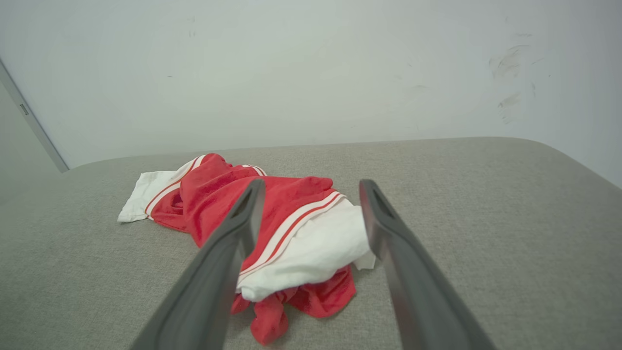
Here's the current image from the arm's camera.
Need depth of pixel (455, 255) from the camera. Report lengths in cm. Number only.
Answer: 22.3
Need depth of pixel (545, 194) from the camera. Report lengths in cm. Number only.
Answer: 28.2
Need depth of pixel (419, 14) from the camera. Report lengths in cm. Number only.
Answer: 50.1
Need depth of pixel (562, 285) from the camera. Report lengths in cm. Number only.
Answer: 18.6
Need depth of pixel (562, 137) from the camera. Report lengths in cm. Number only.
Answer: 56.9
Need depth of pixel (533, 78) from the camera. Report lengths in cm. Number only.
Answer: 52.0
